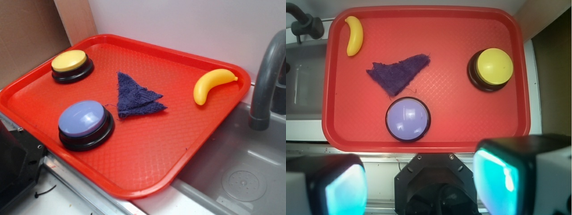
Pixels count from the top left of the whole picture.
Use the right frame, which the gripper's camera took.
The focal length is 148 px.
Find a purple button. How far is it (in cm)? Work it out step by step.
Pixel: (408, 118)
Endpoints: (385, 119), (430, 119)
Size in the image = 430 − 385 = 45 px
Physical size ≈ 7.9 cm
Depth = focal length × physical size / size in the image = 148 × 7.9 / 45 = 26.0 cm
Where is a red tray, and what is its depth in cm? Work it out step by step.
Pixel: (335, 125)
Endpoints: (324, 79), (526, 79)
Size in the image = 526 − 324 = 202 px
Physical size ≈ 40.5 cm
Depth = focal length × physical size / size in the image = 148 × 40.5 / 202 = 29.7 cm
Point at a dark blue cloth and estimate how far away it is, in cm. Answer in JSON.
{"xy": [397, 74], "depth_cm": 27.9}
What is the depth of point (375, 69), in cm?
27.9
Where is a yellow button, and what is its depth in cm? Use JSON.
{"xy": [492, 68], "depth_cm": 26.5}
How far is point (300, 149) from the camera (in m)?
0.281
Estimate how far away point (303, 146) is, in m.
0.282
